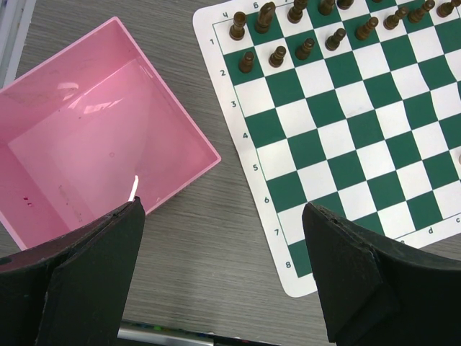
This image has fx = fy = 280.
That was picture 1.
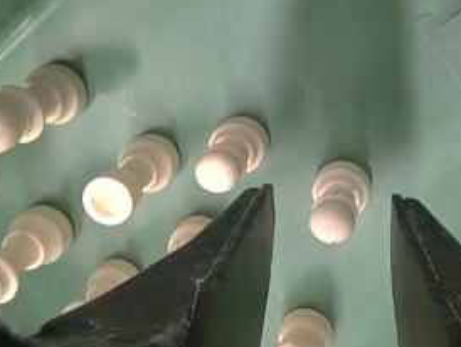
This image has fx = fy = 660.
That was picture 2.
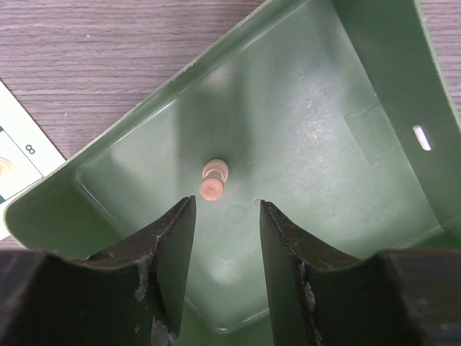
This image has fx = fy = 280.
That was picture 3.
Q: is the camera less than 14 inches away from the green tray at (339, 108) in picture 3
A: yes
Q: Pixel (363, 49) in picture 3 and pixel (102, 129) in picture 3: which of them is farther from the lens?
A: pixel (102, 129) in picture 3
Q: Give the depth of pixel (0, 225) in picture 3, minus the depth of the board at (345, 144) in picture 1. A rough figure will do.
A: -5 inches
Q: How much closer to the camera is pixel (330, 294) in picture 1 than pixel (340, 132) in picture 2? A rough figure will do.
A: 3 inches
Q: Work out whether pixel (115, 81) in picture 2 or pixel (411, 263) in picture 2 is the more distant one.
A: pixel (115, 81) in picture 2
